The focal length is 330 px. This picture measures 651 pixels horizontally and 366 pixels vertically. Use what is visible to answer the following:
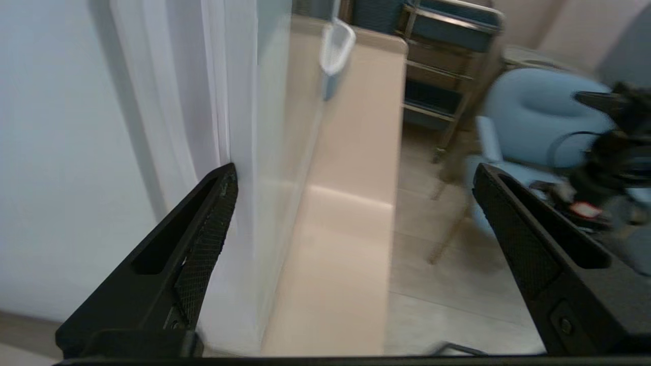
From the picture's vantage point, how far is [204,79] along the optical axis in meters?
0.11

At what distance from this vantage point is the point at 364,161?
493mm

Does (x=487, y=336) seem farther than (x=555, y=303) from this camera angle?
Yes

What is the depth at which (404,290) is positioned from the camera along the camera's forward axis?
134.2cm

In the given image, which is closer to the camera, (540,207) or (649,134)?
(540,207)

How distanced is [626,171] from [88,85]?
719 mm

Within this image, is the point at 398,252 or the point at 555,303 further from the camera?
the point at 398,252

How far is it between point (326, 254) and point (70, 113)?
27.3cm

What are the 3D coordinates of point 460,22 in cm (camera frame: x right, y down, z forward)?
(63.7, -77.7, 154.9)

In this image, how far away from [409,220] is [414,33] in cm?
92.6

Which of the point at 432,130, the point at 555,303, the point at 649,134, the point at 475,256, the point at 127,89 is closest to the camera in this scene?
the point at 555,303

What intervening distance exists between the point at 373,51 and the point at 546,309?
82.7cm

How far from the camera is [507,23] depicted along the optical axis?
5.822 ft

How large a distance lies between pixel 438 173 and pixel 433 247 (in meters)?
0.56

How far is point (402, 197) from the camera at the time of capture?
1.72 meters

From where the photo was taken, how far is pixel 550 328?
8.6cm

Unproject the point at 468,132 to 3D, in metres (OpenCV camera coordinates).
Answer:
(0.814, -0.304, 1.872)

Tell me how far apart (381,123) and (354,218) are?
24.2 centimetres

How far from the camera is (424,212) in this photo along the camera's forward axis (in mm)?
1688

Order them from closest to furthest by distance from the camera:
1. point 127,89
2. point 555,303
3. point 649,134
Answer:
1. point 555,303
2. point 127,89
3. point 649,134

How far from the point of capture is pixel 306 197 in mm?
415

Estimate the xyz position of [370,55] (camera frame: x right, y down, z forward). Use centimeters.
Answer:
(11.0, -32.6, 81.9)

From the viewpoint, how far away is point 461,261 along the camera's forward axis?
4.966 ft
